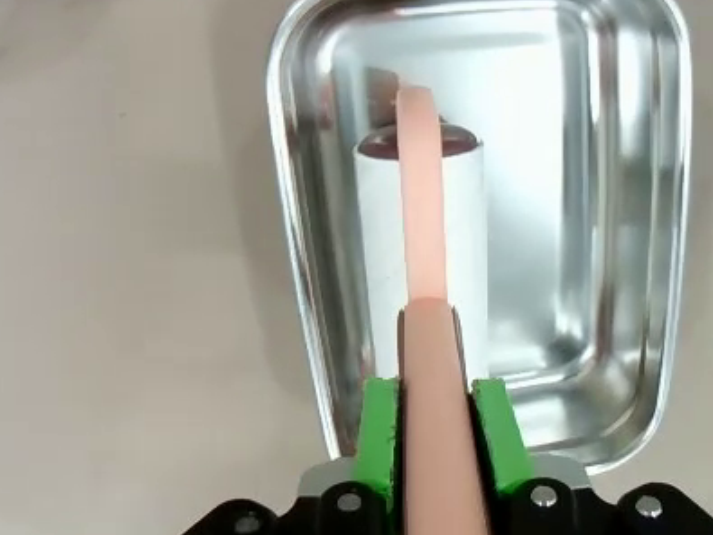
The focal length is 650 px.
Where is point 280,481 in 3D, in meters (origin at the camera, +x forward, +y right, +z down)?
(0.304, -0.038, 0.103)

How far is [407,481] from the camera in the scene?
0.121 metres

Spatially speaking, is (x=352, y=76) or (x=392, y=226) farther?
(x=352, y=76)

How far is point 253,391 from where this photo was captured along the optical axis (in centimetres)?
28.4

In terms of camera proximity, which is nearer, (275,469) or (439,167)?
(439,167)

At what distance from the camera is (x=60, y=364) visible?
0.915 feet

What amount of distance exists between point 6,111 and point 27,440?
0.530 ft

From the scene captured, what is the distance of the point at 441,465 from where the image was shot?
121mm

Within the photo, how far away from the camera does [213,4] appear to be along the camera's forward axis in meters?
0.222

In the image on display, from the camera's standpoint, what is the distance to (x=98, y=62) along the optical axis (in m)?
0.229

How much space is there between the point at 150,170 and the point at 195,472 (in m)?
0.147

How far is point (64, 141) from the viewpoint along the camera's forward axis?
0.790 feet

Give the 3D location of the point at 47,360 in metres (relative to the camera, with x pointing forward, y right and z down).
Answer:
(0.278, -0.143, 0.043)

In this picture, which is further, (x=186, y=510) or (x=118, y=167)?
(x=186, y=510)

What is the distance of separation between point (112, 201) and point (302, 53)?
106 millimetres

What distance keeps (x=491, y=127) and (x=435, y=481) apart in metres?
0.157

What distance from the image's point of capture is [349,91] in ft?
0.759
